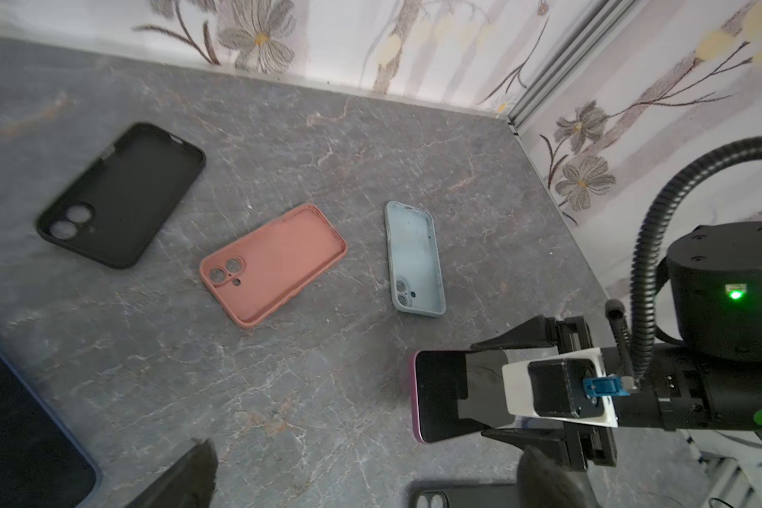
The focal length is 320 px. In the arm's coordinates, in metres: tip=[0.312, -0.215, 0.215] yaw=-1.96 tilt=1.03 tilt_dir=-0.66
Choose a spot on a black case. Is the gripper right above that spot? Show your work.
Black case: at (133, 185)
Where the gripper would land: (259, 465)
Offset right in the picture ≈ -0.150 m
Offset up in the picture ≈ 0.222 m
Picture right, in the arm's axes = (cos(yaw), sin(yaw)) = (cos(-1.96), sin(-1.96)) = (-0.379, -0.925)
Picture up, in the arm's axes = (-sin(yaw), cos(yaw)) = (0.925, -0.379)
Move = offset right × picture right + offset up × picture up = -0.150 × (-0.379, -0.925) + 0.222 × (0.925, -0.379) = (0.262, 0.055) m
Goal = tip + move = (0.312, -0.215) + (0.262, 0.055) = (0.574, -0.160) m
Length of the move = √(0.262² + 0.055²) = 0.268 m
Lined up (within 0.02 m)? 0.268 ≥ 0.02, so no
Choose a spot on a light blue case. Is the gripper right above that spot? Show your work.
Light blue case: at (417, 281)
Where the gripper would land: (259, 465)
Offset right in the picture ≈ 0.166 m
Offset up in the picture ≈ 0.191 m
Picture right, in the arm's axes = (cos(yaw), sin(yaw)) = (cos(-1.96), sin(-1.96)) = (-0.379, -0.925)
Picture up, in the arm's axes = (-sin(yaw), cos(yaw)) = (0.925, -0.379)
Move = offset right × picture right + offset up × picture up = 0.166 × (-0.379, -0.925) + 0.191 × (0.925, -0.379) = (0.114, -0.226) m
Goal = tip + move = (0.312, -0.215) + (0.114, -0.226) = (0.426, -0.441) m
Length of the move = √(0.114² + (-0.226)²) = 0.253 m
Lined up (within 0.02 m)? 0.253 ≥ 0.02, so no
